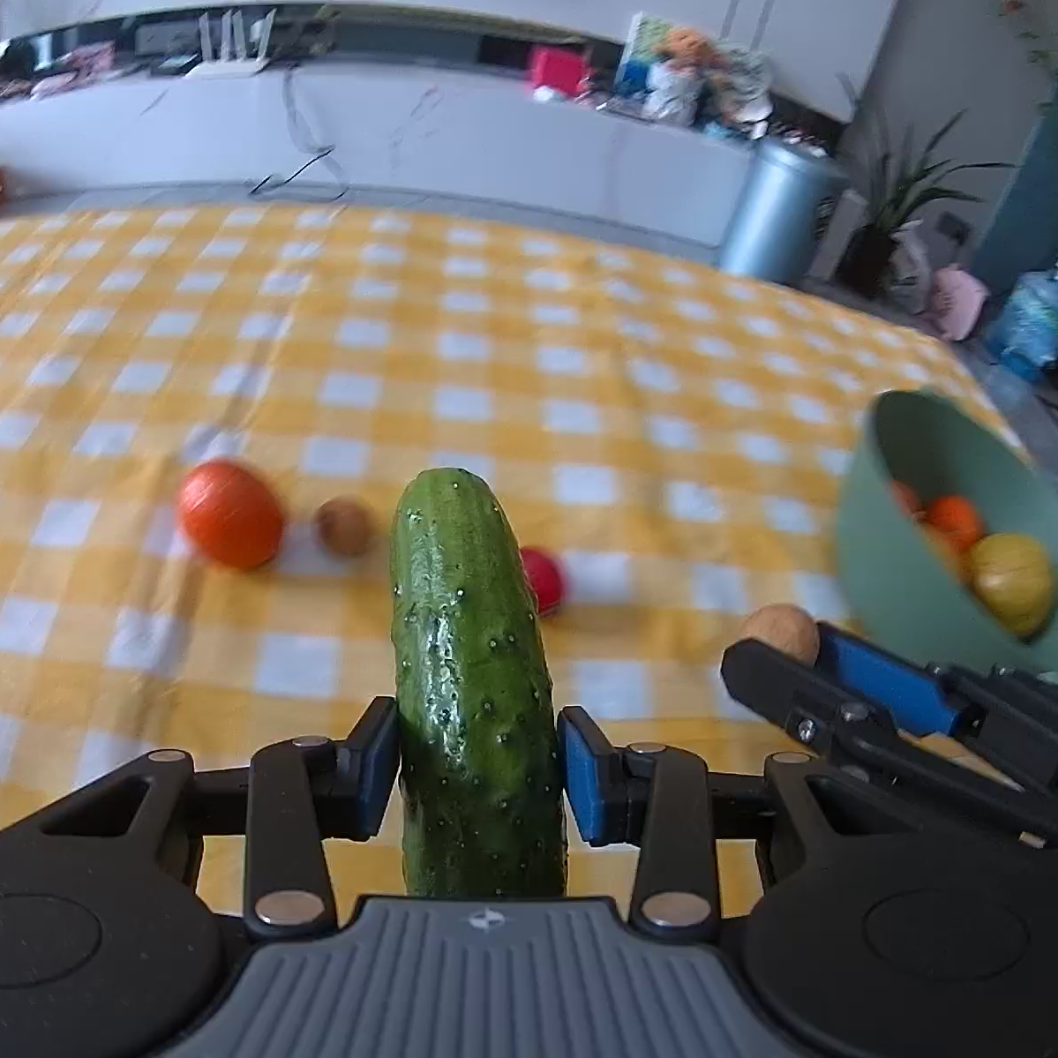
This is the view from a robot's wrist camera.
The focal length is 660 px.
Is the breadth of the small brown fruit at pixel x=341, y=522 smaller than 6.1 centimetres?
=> yes
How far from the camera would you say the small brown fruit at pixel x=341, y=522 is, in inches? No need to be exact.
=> ~11 inches
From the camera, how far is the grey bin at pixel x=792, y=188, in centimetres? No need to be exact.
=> ~128 centimetres
